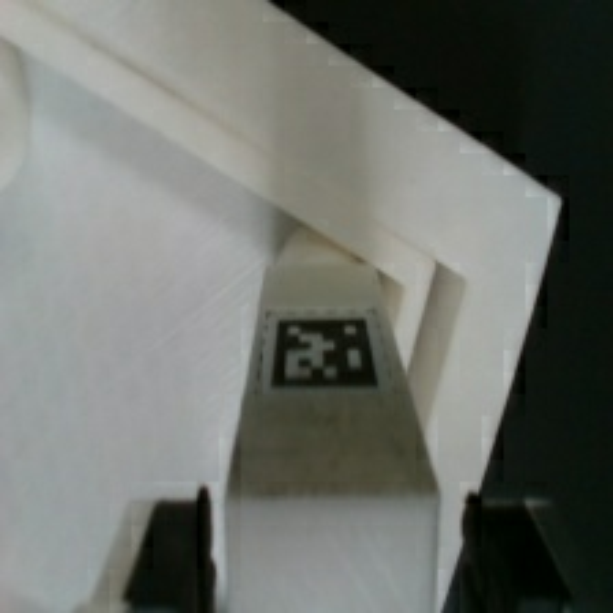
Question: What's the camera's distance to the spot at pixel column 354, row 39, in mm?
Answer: 136 millimetres

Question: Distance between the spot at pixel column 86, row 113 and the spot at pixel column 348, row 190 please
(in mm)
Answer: 86 millimetres

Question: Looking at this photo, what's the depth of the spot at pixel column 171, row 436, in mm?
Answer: 158 millimetres

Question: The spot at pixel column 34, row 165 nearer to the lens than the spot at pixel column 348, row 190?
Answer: no

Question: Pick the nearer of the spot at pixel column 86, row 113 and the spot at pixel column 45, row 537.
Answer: the spot at pixel column 86, row 113

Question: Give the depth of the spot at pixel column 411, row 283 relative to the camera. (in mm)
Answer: 122 millimetres

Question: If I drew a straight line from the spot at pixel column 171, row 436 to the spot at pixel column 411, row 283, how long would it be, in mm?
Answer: 93 millimetres

